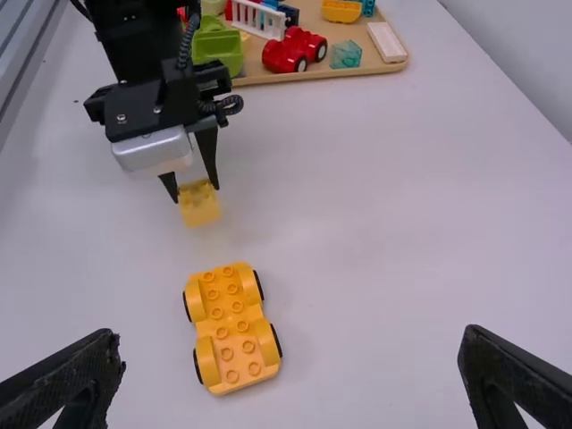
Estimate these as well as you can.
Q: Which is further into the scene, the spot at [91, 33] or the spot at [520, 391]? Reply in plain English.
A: It would be the spot at [91, 33].
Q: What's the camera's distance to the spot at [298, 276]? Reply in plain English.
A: It's 31.0cm away.
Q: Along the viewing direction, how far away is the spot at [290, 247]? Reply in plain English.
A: Close to 32.7cm.
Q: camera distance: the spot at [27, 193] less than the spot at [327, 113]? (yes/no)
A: yes
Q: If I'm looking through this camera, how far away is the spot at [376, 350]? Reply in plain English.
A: Around 27.2cm.
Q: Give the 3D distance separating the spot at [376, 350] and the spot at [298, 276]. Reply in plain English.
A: My estimate is 8.7cm.
